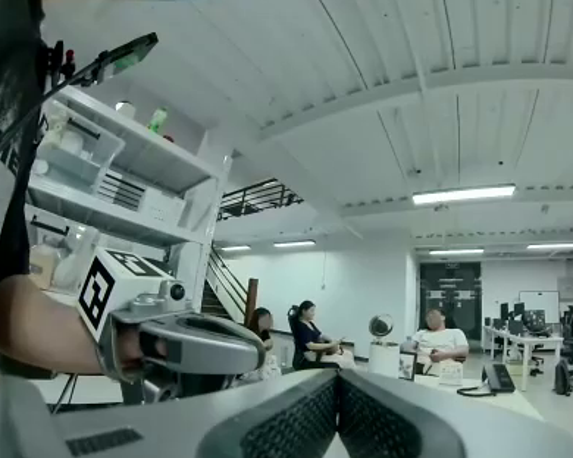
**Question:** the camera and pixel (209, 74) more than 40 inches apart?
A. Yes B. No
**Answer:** A. Yes

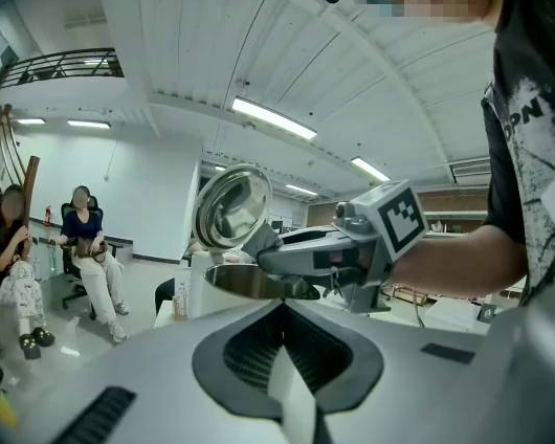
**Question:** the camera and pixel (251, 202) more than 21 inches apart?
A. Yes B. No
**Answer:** B. No

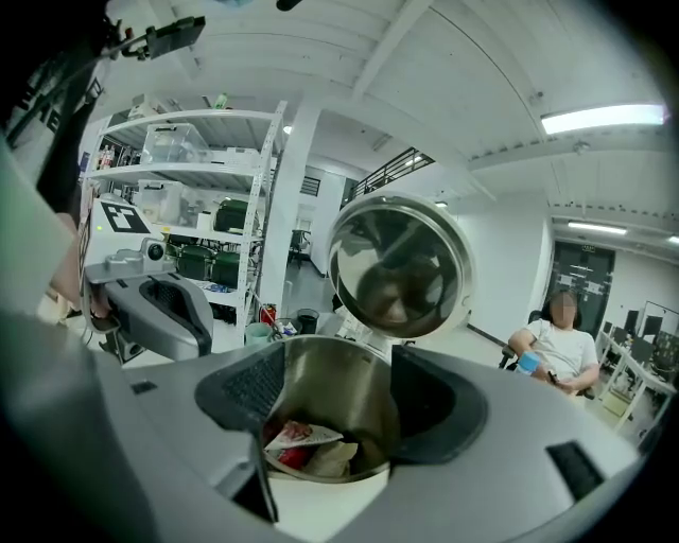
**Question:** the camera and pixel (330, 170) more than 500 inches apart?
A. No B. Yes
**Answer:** A. No

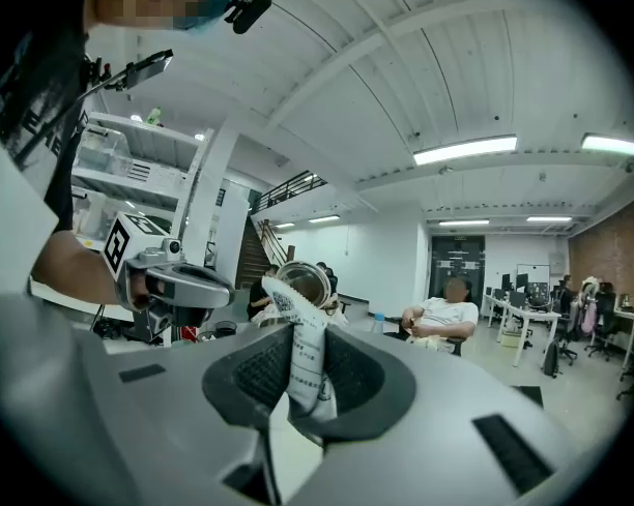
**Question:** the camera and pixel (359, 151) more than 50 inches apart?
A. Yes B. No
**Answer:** A. Yes

